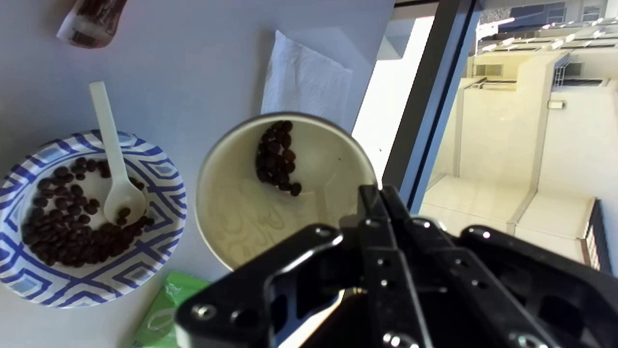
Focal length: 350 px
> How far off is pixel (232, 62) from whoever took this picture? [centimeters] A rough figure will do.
It's roughly 40 cm from the lens.
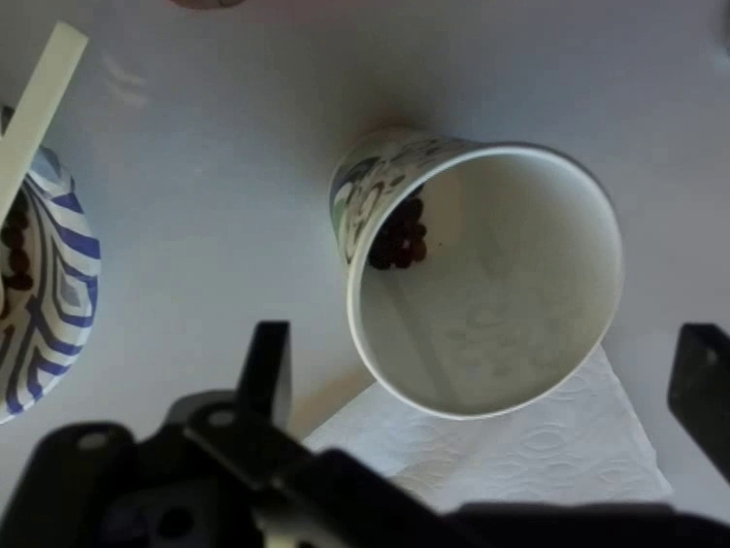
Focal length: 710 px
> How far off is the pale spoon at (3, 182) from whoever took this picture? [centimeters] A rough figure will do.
It's roughly 25 cm from the lens.
